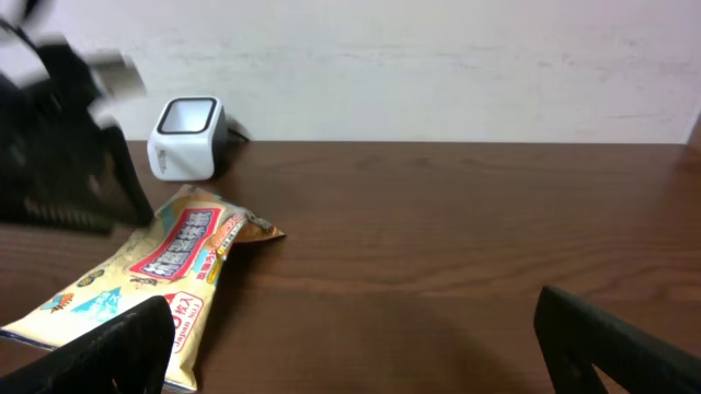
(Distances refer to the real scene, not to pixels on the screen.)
Give an estimate of the distance between the spot at <605, 159> and the spot at <503, 367>.
43.3 cm
Report the depth value at the spot at <291, 247>.
36.9 cm
farther from camera: the spot at <49, 209> than the spot at <503, 367>?
no
Where along the depth axis is the spot at <140, 190>, counting from the camera?
25.1 cm
Camera-to-spot at <605, 159> range?
53.2 cm
how about the spot at <200, 203>, is it farther than 22 cm from the camera
yes
Checking: how far is the spot at <121, 216> from my camera right now?
23.8 cm
